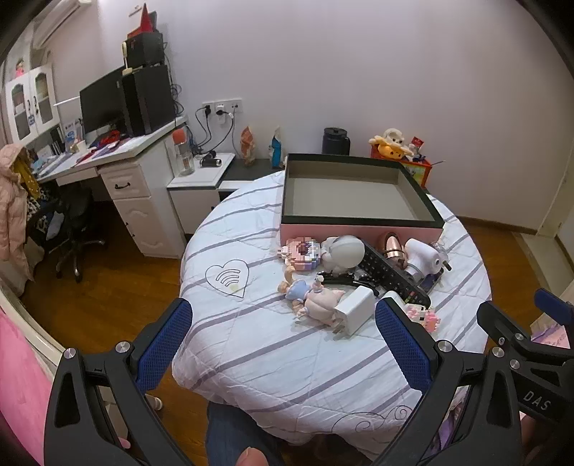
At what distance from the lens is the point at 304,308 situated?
0.255 m

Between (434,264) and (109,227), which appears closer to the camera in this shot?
(434,264)

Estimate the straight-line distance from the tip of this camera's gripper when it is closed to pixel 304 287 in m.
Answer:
0.147

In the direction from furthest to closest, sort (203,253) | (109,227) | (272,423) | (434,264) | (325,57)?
(109,227), (325,57), (203,253), (434,264), (272,423)

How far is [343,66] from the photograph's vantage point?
0.904 meters

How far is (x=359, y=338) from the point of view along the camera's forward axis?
0.782 ft

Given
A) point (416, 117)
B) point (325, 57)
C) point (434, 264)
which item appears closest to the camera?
point (434, 264)

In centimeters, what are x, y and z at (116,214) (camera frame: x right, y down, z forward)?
(-154.7, -19.5, 165.4)

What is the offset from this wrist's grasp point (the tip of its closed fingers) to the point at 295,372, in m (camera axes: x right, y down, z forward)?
(0.015, 0.117, 0.081)

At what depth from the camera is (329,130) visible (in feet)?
3.640

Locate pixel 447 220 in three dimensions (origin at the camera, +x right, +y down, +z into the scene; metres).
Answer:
(0.374, -0.035, 0.396)

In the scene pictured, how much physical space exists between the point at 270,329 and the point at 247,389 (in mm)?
79

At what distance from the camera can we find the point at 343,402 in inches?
7.13

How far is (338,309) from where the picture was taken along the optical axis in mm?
239

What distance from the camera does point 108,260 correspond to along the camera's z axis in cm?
126.5

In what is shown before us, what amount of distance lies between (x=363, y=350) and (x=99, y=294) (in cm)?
156.9

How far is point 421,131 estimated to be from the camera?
3.533 feet

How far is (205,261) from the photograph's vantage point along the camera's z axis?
0.330 m

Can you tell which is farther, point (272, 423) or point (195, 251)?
point (195, 251)

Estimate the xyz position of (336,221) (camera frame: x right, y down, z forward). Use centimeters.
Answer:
(8.1, -2.1, 32.2)

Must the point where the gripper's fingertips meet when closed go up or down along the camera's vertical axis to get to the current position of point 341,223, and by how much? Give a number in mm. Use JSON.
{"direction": "up", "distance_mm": 52}

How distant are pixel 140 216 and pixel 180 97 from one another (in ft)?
2.529

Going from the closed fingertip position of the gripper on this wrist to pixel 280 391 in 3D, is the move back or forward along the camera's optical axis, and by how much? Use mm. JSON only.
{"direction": "forward", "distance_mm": 66}

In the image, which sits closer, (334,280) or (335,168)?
(334,280)

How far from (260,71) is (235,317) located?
1.231 m

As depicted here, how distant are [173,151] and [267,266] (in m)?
1.048

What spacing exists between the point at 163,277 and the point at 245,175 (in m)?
0.775
